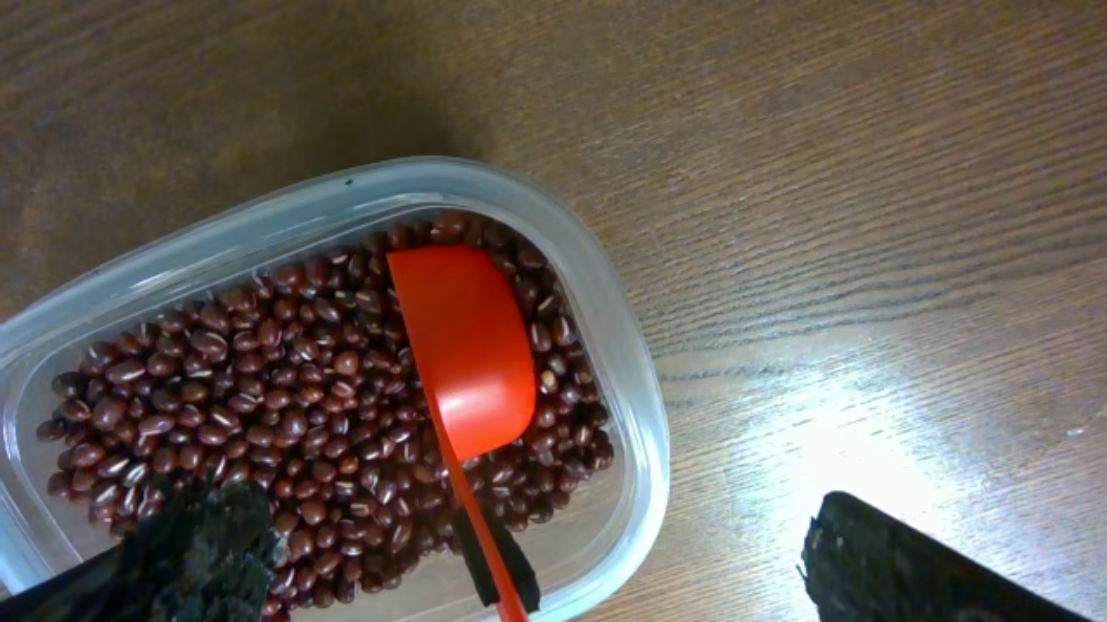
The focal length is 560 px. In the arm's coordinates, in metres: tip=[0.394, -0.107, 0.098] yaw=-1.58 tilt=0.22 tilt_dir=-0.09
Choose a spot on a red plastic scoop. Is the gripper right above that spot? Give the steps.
Red plastic scoop: at (467, 334)
Going straight down, the gripper lands at: (545, 397)
Error right in the picture ~ -0.019 m
Error up in the picture ~ 0.018 m
Picture right, in the arm's axes = (cos(yaw), sin(yaw)) = (cos(-1.58), sin(-1.58)) = (-0.009, -1.000)
Picture up, in the arm's axes = (-sin(yaw), cos(yaw)) = (1.000, -0.009)
Move = error right * picture right + error up * picture up = -0.019 * (-0.009, -1.000) + 0.018 * (1.000, -0.009) = (0.018, 0.019) m
New position = tip + move = (0.394, -0.107) + (0.018, 0.019) = (0.412, -0.088) m
Distance to move = sqrt(0.018**2 + 0.019**2) = 0.026 m
Lined up (within 0.02 m)? 0.026 >= 0.02, so no
